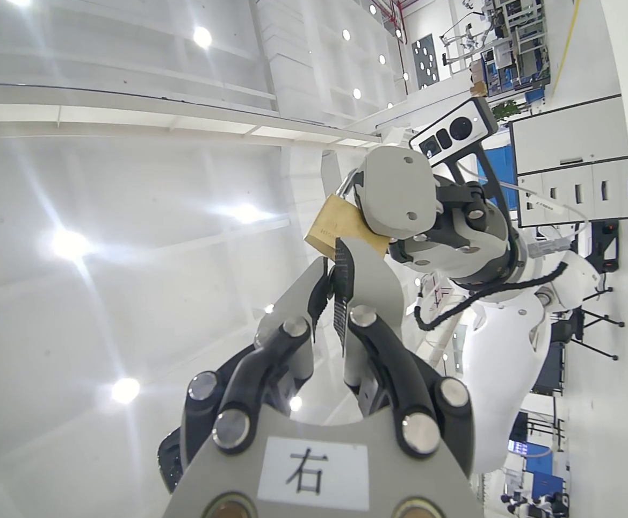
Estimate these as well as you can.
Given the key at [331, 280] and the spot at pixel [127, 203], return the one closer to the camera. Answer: The key at [331, 280].
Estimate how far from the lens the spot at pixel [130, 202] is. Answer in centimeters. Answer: 229.2 centimeters.
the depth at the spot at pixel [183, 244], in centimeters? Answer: 261.0 centimeters.
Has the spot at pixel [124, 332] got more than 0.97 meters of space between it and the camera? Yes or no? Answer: Yes.
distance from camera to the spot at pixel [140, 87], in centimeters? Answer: 235.6 centimeters.
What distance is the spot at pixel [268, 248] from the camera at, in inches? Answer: 131.6 inches.
